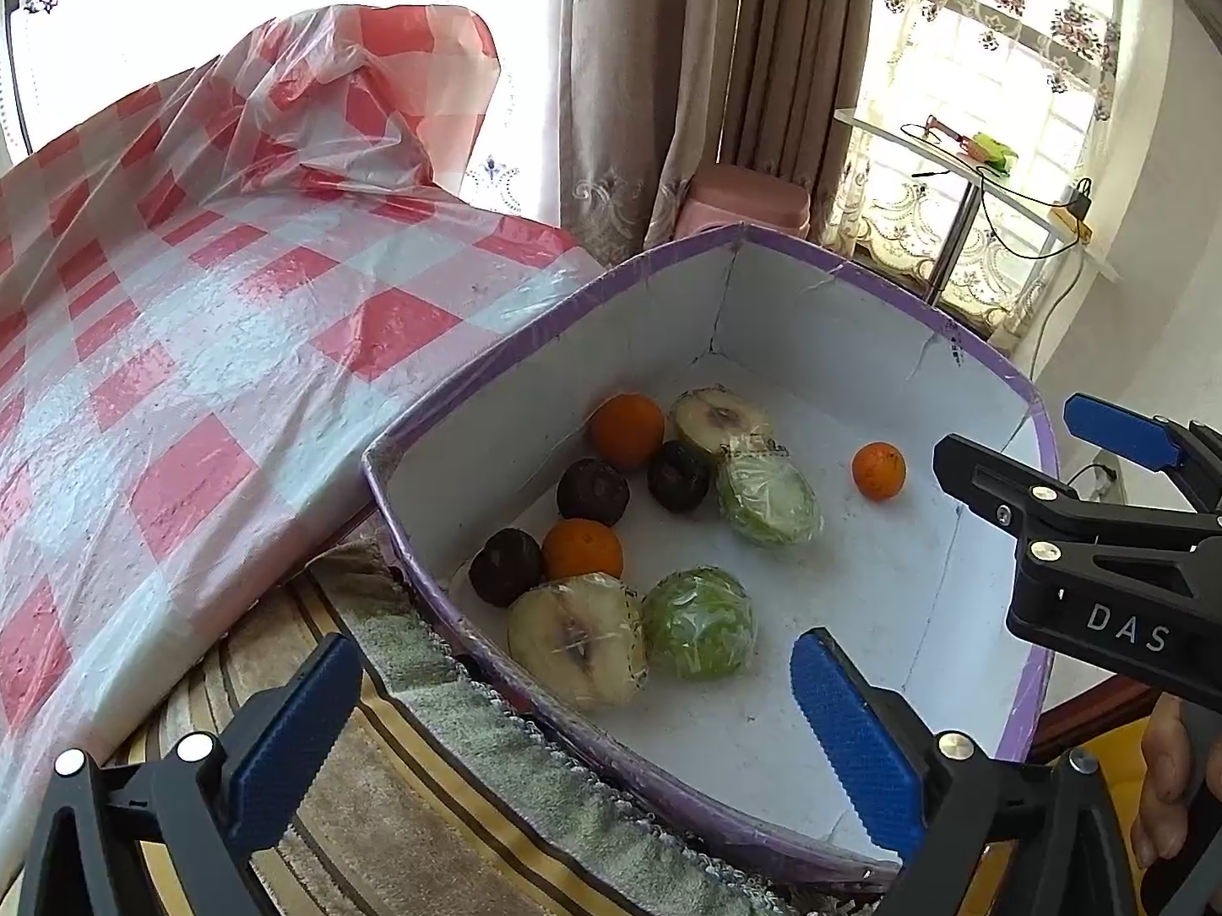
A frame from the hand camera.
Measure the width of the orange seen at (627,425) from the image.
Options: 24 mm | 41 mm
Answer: 41 mm
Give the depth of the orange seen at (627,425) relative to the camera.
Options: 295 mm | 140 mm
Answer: 295 mm
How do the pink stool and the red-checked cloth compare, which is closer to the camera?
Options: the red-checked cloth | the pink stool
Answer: the red-checked cloth
